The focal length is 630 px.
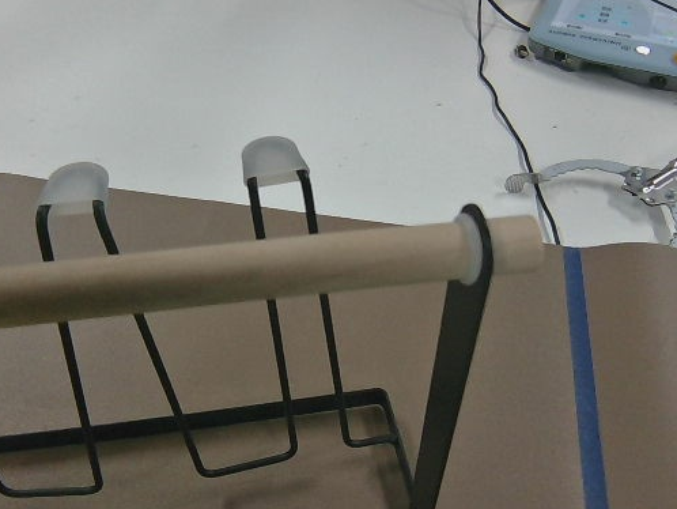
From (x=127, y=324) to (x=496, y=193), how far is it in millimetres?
377

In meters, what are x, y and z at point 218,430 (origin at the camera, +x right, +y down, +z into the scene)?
(-0.059, 0.087, 0.307)

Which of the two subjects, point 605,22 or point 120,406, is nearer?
point 120,406

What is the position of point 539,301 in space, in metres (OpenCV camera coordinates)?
(0.115, 0.027, 0.368)

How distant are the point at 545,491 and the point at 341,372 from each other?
112mm

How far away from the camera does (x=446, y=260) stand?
147 millimetres

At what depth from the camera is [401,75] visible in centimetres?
74.9

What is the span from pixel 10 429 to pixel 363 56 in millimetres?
609

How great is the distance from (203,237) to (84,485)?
0.17 meters

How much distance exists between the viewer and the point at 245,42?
0.81 meters

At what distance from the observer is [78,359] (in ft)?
1.10

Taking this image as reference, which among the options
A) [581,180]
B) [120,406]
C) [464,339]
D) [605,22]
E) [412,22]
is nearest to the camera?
[464,339]

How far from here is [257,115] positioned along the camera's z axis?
2.267 ft

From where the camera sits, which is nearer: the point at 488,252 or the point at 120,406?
the point at 488,252

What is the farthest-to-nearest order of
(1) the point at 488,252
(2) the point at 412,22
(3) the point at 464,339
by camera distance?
(2) the point at 412,22, (3) the point at 464,339, (1) the point at 488,252

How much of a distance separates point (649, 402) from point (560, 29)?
1.852 ft

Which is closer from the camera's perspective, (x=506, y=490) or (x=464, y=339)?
(x=464, y=339)

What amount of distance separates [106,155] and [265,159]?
0.49 m

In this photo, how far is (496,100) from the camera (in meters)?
0.71

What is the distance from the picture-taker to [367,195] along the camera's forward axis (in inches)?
23.50

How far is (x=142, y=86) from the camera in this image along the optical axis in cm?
73.1

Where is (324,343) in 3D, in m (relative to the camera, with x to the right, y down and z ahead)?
(-0.008, 0.049, 0.345)

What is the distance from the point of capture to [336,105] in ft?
2.31
